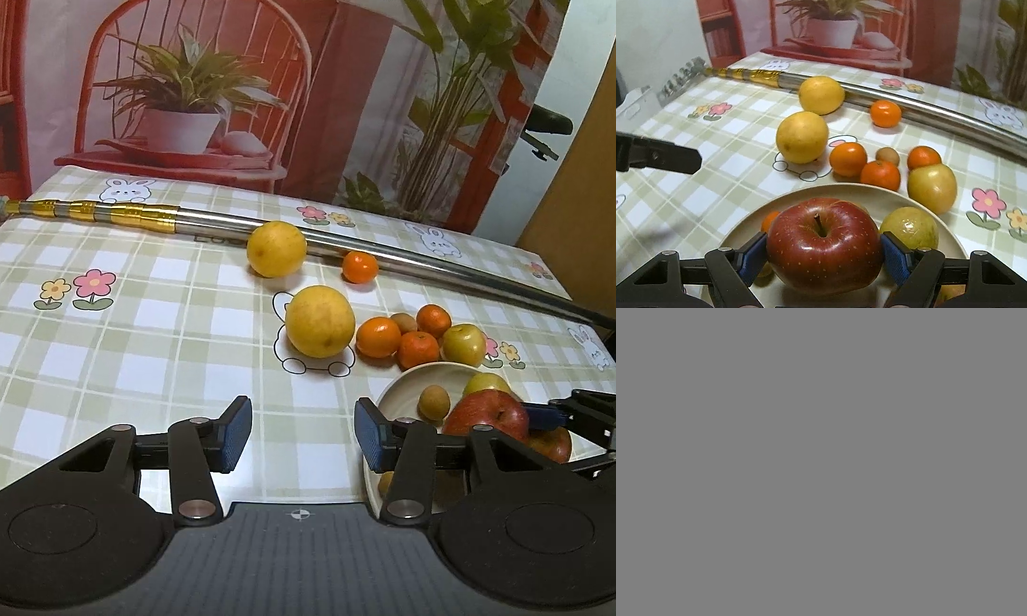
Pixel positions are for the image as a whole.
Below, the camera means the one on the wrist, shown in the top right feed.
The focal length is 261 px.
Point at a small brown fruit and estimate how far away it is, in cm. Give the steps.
Location: (887, 156)
Edges: (876, 151), (899, 158)
Size in the image = sqrt((899 - 876)^2 + (158 - 151)^2) = 24 px
Physical size ≈ 2.5 cm
Distance = focal length * physical size / size in the image = 261 * 2.5 / 24 = 27.2 cm
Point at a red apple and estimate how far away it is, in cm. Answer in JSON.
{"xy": [825, 246], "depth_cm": 11.5}
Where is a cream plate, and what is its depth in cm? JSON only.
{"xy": [837, 189], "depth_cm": 23.0}
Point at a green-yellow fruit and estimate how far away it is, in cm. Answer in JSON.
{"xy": [909, 227], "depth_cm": 17.1}
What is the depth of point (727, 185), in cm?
27.7
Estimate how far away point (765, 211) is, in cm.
21.6
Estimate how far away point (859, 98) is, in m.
0.358
